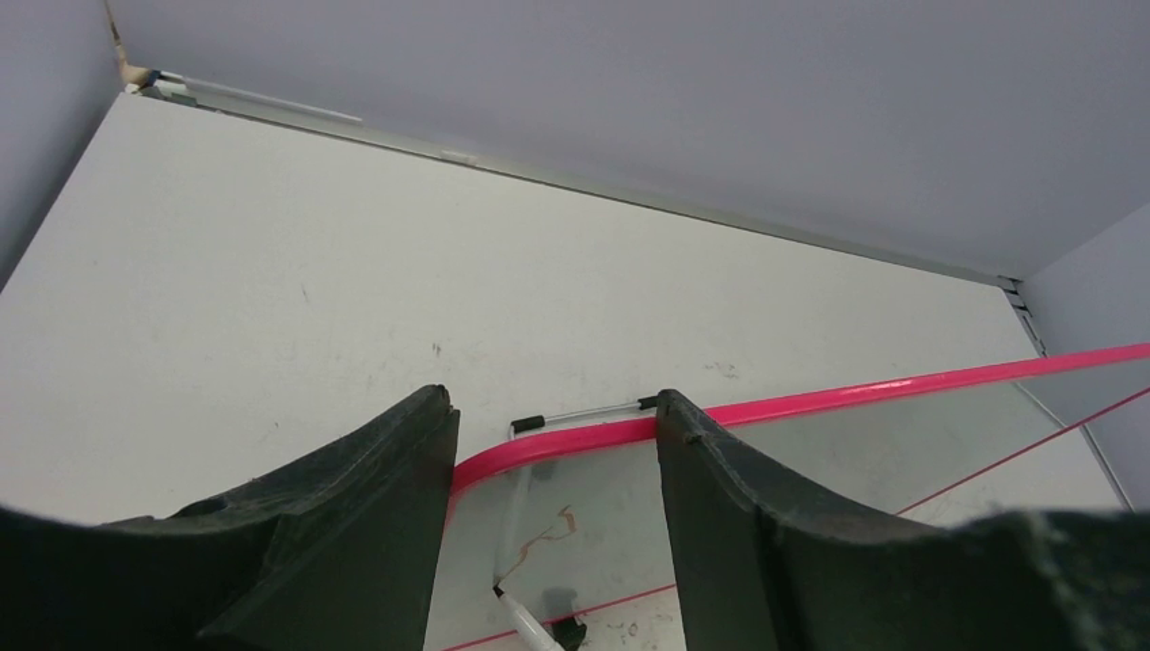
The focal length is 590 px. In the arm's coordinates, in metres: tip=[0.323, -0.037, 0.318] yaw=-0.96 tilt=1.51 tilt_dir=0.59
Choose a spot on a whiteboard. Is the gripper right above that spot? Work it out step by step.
Whiteboard: at (273, 274)
Where the gripper would land: (408, 611)
Offset right in the image ≈ -0.154 m
Offset up in the image ≈ 0.246 m
Image right, in the arm's axes = (cos(yaw), sin(yaw)) = (cos(-0.96), sin(-0.96)) = (0.574, -0.819)
Image up, in the arm's axes = (-sin(yaw), cos(yaw)) = (0.819, 0.574)
Move = offset right · image right + offset up · image up = -0.154 · (0.574, -0.819) + 0.246 · (0.819, 0.574) = (0.113, 0.267) m
New position = tip + move = (0.323, -0.037) + (0.113, 0.267) = (0.436, 0.230) m
Distance to move = √(0.113² + 0.267²) = 0.290 m
Lined up (within 0.02 m)? 0.290 ≥ 0.02, so no
